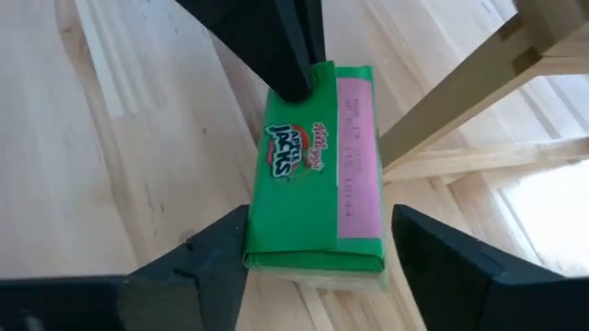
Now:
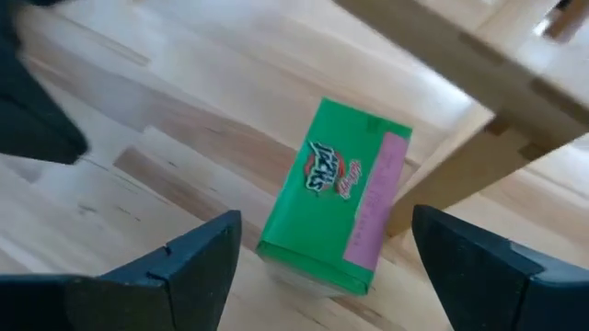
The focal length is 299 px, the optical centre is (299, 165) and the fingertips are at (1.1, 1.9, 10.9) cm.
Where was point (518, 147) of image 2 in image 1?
[514, 56]
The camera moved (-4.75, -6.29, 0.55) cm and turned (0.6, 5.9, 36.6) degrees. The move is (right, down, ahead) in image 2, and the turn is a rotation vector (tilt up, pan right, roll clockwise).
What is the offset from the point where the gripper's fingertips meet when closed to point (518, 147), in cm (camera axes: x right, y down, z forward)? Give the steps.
In image 1: (514, 56)
Lens distortion: small
Corrected for the turn = (514, 56) rotated by (-0.6, -5.9, -36.6) degrees = (374, -27)
Parallax in y = -27 − 147 = -174 px
Pixels from centre = -27 − 165 = -192 px
Depth = (focal length × move down − pixels from centre × move ahead) ÷ parallax = (299 × (-6.29) − (-192) × 0.55) ÷ (-174) = (-1880.71 − (-105.6)) ÷ (-174) = -1775.11 ÷ (-174) = 10.2 cm
Right of the camera = (x − centre x) × depth ÷ focal length = (518 − 299) × 10.2 ÷ 299 = 7.5 cm
Down from the camera = (y − centre y) × depth ÷ focal length = (147 − 165) × 10.2 ÷ 299 = -0.6 cm
From the fingertips = (right, down, depth) − fingertips = (7.5, -0.6, 10.2) − (1.1, 1.9, 10.9) = (6.4, -2.5, -0.7) cm
Would the fingertips close on that exact spot? no
